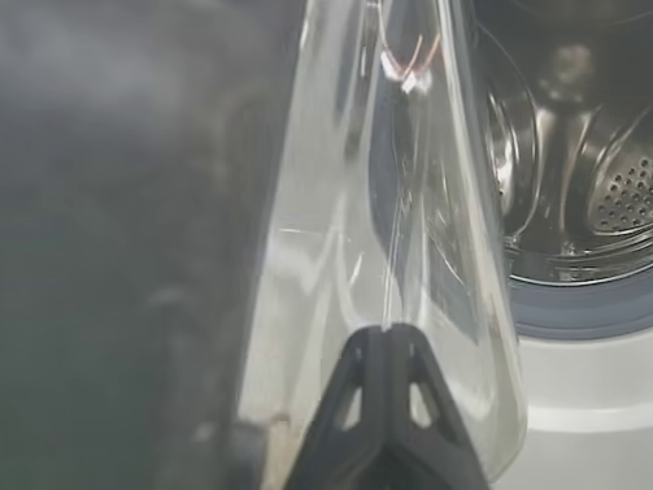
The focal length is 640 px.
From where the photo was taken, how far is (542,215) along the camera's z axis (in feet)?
1.595

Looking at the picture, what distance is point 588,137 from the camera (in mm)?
450

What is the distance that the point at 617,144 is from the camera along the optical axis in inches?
17.43

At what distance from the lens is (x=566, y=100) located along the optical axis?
44.6 cm

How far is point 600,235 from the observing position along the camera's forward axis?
47.0cm

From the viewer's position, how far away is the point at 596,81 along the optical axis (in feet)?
1.413

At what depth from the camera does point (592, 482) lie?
1.662ft

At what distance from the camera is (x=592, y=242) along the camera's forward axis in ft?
1.555
